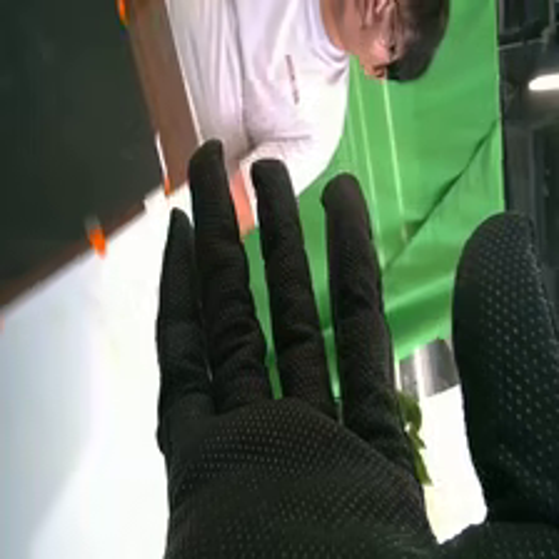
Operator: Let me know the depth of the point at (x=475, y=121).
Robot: 1.408 metres
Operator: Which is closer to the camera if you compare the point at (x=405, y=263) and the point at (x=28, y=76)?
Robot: The point at (x=28, y=76)
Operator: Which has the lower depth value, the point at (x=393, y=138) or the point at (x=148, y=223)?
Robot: The point at (x=148, y=223)
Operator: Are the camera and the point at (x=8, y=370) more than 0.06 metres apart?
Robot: Yes
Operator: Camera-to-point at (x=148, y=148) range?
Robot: 0.314 metres
